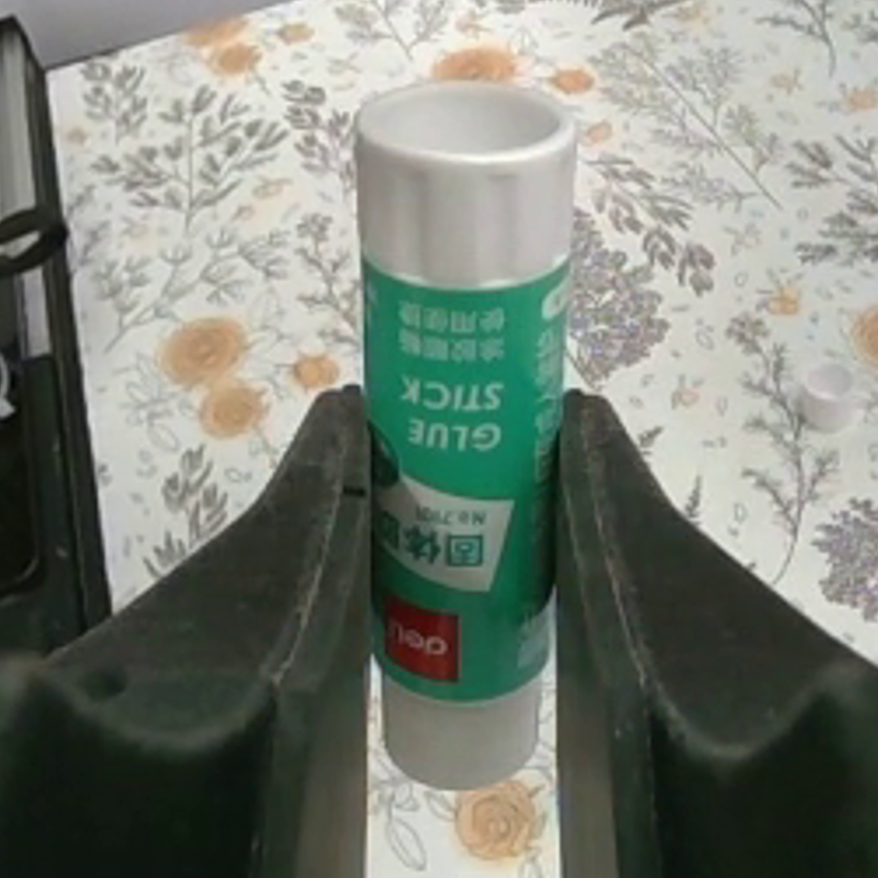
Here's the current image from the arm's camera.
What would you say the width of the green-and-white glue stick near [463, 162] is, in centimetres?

1.7

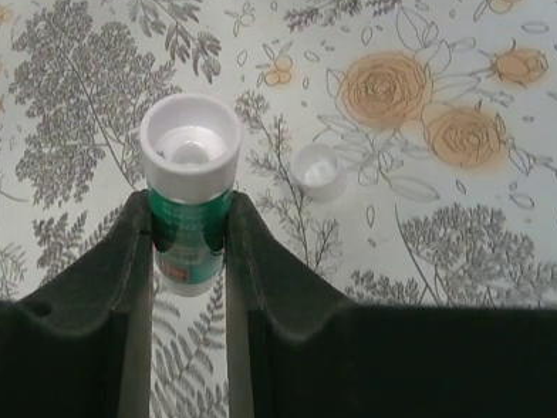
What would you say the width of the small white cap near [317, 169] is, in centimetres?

2.1

